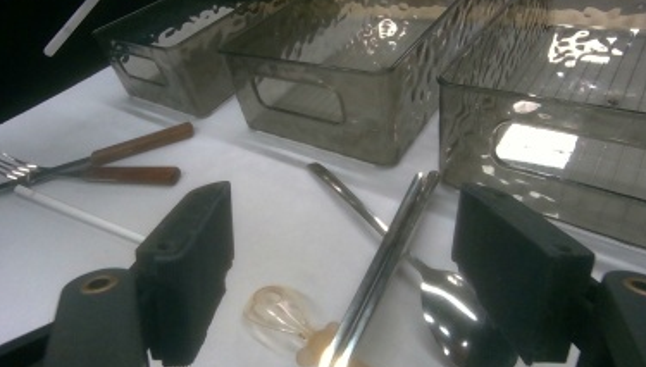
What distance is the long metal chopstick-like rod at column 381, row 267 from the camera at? 194 mm
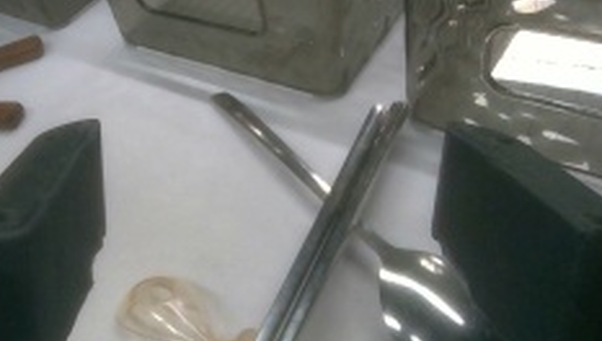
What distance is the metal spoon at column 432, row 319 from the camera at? 190 mm
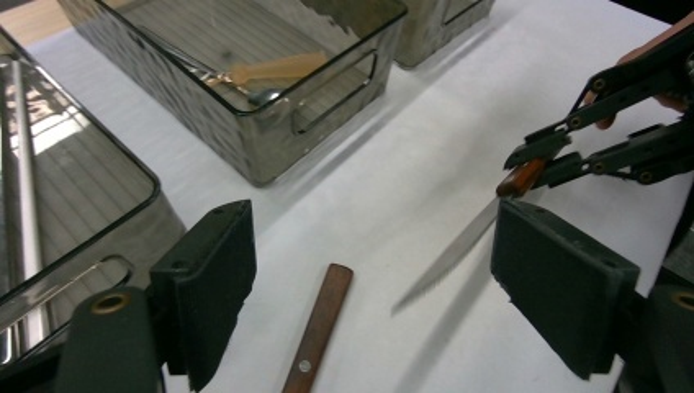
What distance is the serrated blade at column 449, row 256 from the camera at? 240 mm
